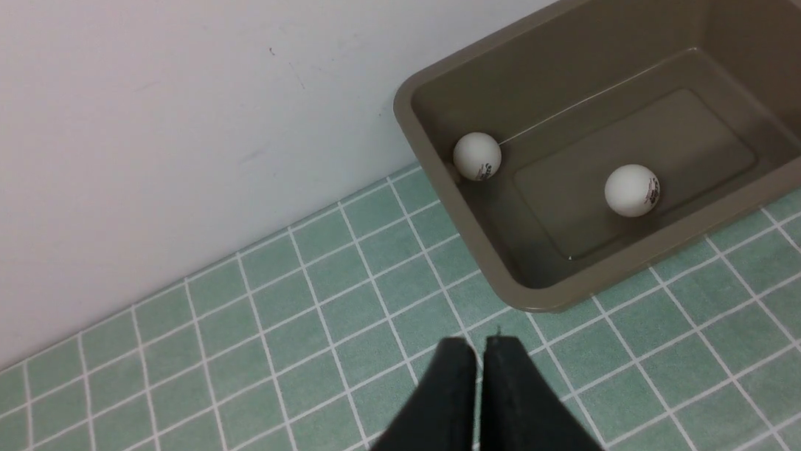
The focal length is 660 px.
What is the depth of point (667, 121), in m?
0.56
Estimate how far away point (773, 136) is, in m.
0.53
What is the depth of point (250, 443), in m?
0.48
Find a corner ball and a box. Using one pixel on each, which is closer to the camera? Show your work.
Corner ball: pixel (477, 157), depth: about 53.5 cm
Box: pixel (549, 292), depth: about 40.1 cm
Compare the depths: 40.1 < 53.5
Closer: box
